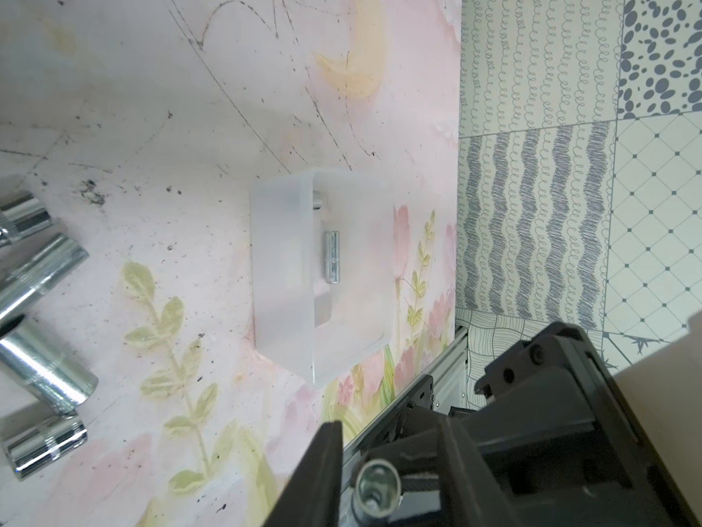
From the viewpoint of this photo, the socket @ column 378, row 486 is 0.095 metres away.
From the viewpoint of this photo, the spot at pixel column 640, row 348 is 0.556 metres away.
From the viewpoint of this photo, the spot at pixel column 142, row 130 is 0.212 metres away.
From the viewpoint of this photo, the spot at pixel column 548, row 413 is 0.110 metres away.
From the viewpoint of this photo, the spot at pixel column 430, row 99 is 0.514 metres away.
From the viewpoint of this photo, the spot at pixel column 322, row 486 is 0.075 metres away.
The distance from the camera to the spot at pixel column 672, row 47 is 0.469 metres.
The depth of the spot at pixel column 464, row 174 is 0.707 metres.
